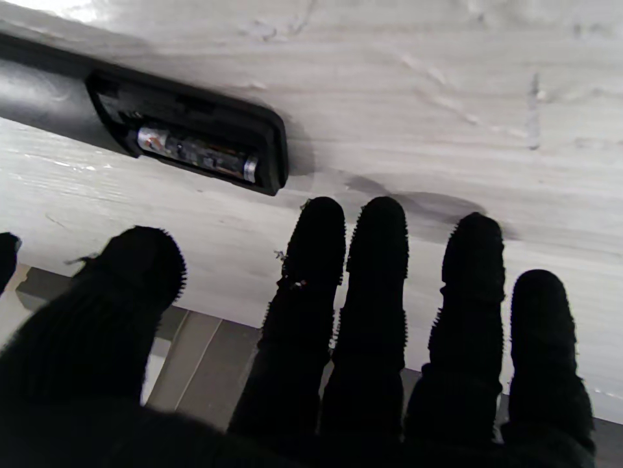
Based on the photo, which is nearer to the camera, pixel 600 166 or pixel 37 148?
pixel 600 166

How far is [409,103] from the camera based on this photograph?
0.087 m

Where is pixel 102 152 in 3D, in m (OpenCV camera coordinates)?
(-0.093, -0.036, 0.166)

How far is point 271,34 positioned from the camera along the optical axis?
0.277ft

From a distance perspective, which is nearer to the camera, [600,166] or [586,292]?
[600,166]

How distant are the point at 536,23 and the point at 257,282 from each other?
225 millimetres

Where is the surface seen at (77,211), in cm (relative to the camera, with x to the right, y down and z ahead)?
(-15.7, -1.5, 25.0)

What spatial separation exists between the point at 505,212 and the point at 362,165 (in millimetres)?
48

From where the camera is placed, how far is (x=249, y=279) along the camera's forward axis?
25.9cm

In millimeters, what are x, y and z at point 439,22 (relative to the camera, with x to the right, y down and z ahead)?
(26, -42, 69)

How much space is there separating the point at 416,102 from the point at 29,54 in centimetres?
11.4

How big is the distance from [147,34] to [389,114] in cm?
6.7

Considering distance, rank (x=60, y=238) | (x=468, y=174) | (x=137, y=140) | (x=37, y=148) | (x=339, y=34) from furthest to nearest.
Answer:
1. (x=60, y=238)
2. (x=37, y=148)
3. (x=137, y=140)
4. (x=468, y=174)
5. (x=339, y=34)

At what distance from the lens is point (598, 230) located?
0.333 ft

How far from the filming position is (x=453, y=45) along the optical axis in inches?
2.82

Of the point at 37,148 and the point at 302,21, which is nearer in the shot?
the point at 302,21

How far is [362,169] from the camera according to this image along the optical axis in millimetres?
115

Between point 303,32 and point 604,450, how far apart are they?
42.9 cm

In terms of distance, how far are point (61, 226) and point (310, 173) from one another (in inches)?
10.33

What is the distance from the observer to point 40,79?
11.4 centimetres

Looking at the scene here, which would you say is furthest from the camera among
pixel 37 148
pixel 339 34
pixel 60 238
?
pixel 60 238

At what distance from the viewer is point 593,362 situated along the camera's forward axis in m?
0.189

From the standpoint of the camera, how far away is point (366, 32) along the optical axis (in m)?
0.076
